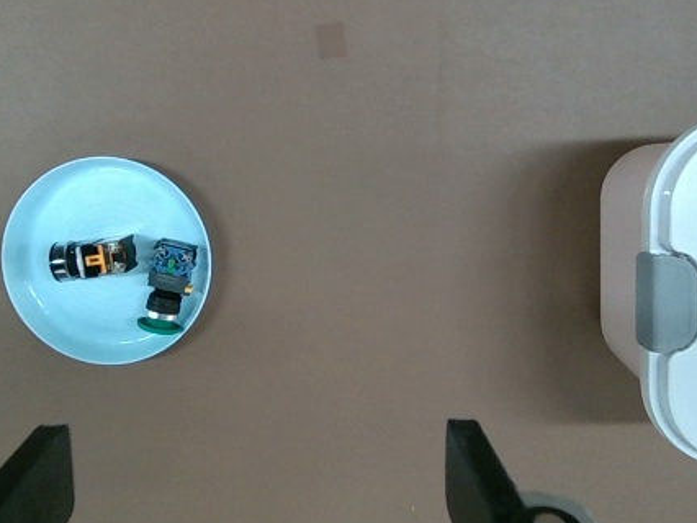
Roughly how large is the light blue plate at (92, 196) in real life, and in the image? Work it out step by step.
Physical size ≈ 18.2 cm
Edges: (2, 260), (210, 260)
Size in pixels = 210 − 2 = 208 px
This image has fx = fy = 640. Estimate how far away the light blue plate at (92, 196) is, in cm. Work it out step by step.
Depth = focal length × physical size ÷ size in pixels = 640 × 18.2 ÷ 208 = 56.0 cm
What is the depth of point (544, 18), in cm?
54.0
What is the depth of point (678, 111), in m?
0.543
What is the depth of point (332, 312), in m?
0.568
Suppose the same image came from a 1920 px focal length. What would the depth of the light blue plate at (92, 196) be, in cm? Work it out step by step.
Depth = focal length × physical size ÷ size in pixels = 1920 × 18.2 ÷ 208 = 168.0 cm
